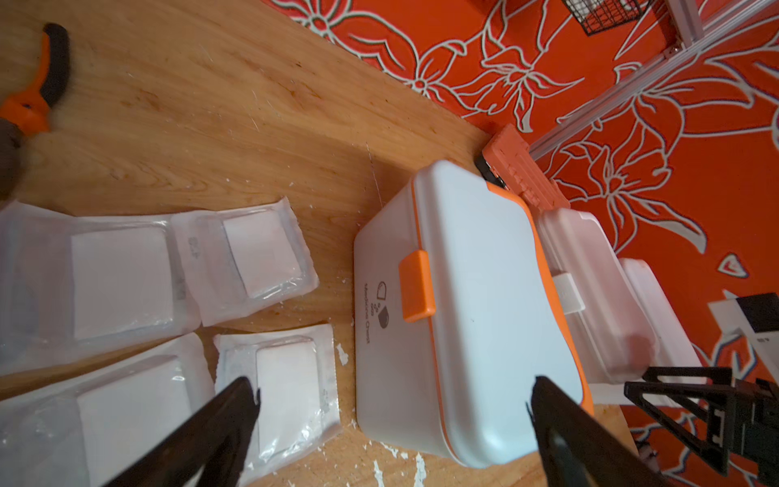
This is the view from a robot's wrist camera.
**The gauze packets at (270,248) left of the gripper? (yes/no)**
Yes.

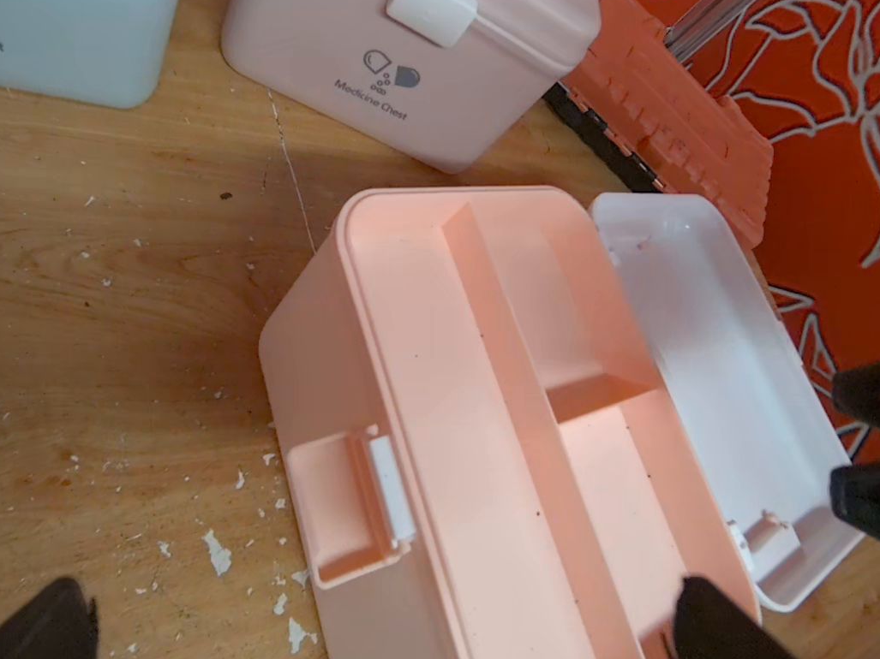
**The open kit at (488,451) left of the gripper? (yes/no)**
No.

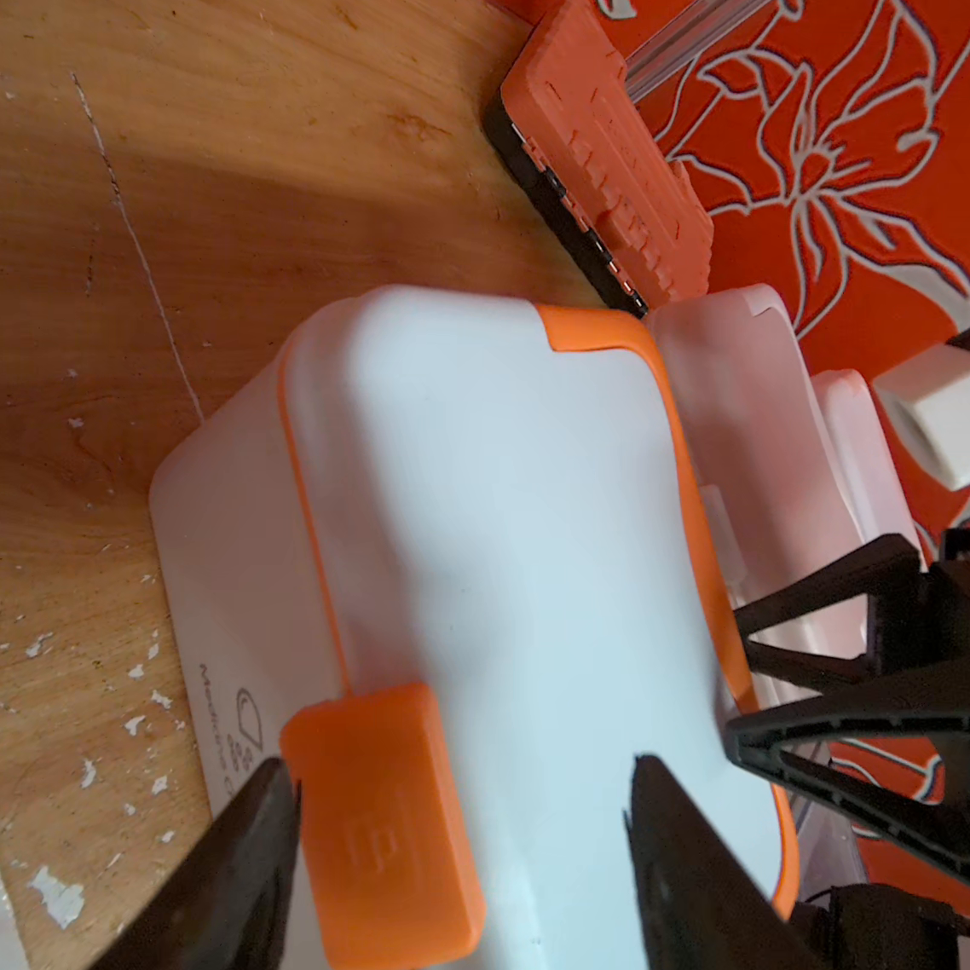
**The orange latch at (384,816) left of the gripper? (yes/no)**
Yes.

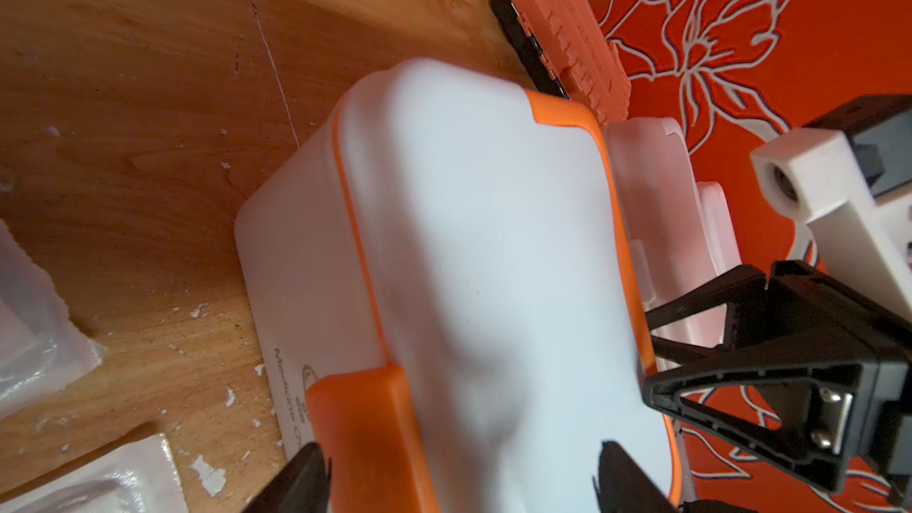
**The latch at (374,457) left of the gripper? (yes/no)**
Yes.

